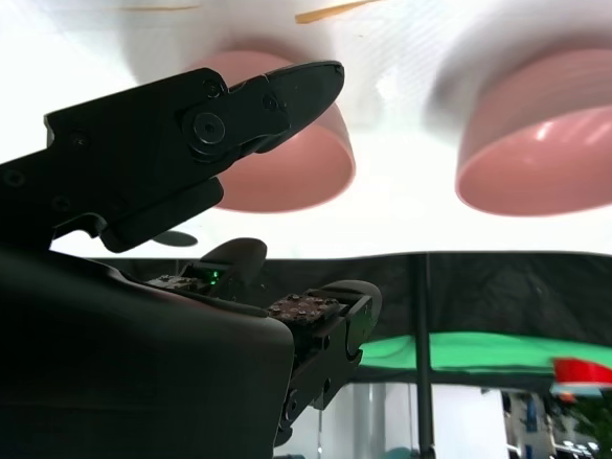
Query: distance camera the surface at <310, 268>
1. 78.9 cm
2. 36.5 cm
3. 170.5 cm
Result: 1
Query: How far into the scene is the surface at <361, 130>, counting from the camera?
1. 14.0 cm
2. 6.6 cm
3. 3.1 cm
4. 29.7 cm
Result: 4
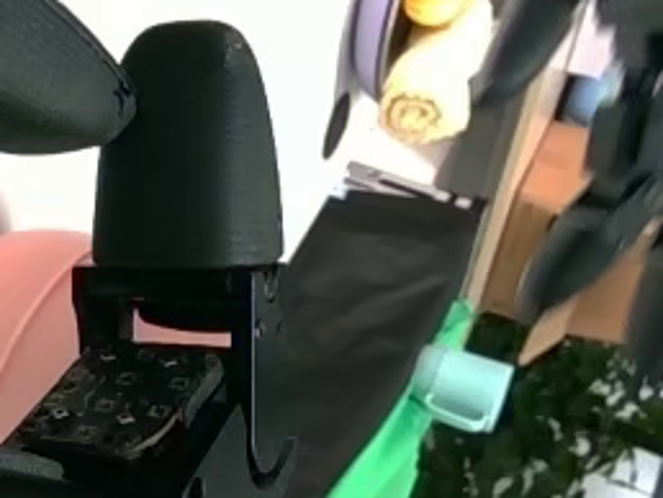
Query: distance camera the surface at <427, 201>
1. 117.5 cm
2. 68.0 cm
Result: 1
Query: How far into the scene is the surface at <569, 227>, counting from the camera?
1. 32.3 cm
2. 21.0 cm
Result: 1
